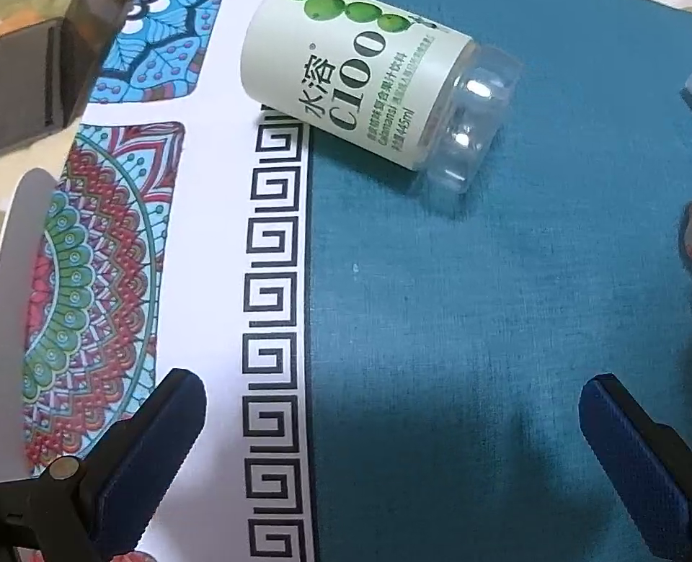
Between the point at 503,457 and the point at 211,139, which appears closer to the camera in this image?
the point at 503,457

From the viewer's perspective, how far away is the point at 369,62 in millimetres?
145

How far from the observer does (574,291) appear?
179mm

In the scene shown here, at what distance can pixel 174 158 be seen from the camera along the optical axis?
196mm

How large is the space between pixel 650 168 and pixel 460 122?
13.3 cm

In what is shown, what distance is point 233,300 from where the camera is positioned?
0.178 m

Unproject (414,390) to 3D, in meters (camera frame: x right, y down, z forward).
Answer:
(0.026, 0.043, 0.168)

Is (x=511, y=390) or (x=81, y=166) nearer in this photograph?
(x=511, y=390)

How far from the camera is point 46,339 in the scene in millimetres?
161

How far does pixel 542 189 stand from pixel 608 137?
0.062 meters

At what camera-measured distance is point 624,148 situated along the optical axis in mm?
203

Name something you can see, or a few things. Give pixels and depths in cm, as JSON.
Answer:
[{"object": "green-and-white bottle", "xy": [376, 91], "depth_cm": 14.8}, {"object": "desk", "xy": [470, 396], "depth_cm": 16.7}]

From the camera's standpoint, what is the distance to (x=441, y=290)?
0.590 ft

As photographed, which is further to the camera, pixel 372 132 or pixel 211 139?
pixel 211 139

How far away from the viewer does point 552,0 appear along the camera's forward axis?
23.9cm

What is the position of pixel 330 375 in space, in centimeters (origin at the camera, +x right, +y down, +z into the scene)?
(-0.6, 3.6, 17.0)

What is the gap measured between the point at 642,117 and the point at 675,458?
225 millimetres

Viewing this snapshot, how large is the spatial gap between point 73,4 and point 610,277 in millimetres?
771
